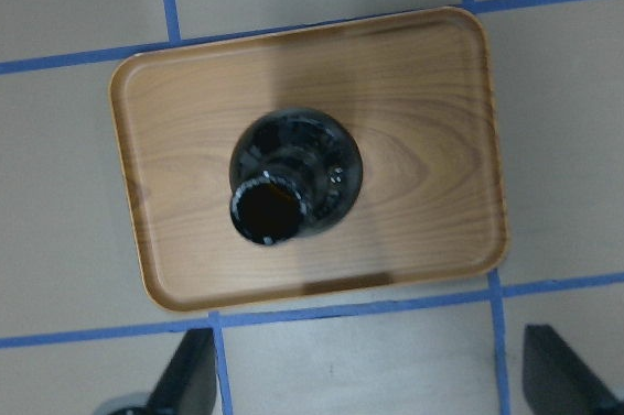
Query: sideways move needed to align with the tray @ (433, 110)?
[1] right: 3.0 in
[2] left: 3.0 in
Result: [1] right: 3.0 in
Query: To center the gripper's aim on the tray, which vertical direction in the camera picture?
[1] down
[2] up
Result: [2] up
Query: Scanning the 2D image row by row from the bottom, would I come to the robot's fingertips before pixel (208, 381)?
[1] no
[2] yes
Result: [1] no
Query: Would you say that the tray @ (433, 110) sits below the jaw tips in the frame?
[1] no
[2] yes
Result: [1] no
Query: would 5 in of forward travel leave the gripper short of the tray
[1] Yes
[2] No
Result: [1] Yes
